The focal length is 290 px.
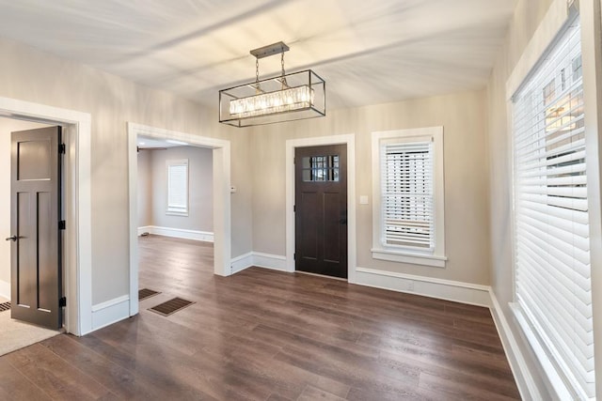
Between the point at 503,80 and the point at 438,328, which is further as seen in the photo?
the point at 438,328

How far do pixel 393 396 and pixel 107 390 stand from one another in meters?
2.04

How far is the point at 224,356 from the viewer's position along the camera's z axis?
8.13ft

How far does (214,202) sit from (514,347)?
13.4 feet

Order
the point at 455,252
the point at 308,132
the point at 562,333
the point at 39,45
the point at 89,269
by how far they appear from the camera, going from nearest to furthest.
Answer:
the point at 562,333, the point at 39,45, the point at 89,269, the point at 455,252, the point at 308,132

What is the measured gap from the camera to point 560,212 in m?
1.44

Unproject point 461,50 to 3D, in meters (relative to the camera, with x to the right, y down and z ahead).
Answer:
(1.40, -1.31, 2.51)

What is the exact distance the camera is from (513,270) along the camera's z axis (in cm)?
222

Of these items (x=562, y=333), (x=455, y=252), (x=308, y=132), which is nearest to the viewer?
(x=562, y=333)

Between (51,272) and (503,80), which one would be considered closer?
(503,80)

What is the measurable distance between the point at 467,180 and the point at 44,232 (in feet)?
15.8

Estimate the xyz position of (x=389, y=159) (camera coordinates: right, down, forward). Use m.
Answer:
(1.24, -0.58, 4.01)

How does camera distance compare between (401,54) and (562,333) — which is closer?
(562,333)

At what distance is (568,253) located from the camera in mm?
1345

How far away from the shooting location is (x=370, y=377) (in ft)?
7.20

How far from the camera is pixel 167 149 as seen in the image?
28.0ft

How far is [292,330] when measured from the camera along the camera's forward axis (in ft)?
9.61

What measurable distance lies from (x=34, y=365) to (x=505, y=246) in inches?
161

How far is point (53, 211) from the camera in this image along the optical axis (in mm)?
2912

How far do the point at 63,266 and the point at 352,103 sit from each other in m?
3.90

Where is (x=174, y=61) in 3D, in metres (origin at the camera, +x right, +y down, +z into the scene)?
(-1.19, -1.31, 2.71)

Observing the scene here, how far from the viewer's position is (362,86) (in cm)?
338

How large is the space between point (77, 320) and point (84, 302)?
6.8 inches
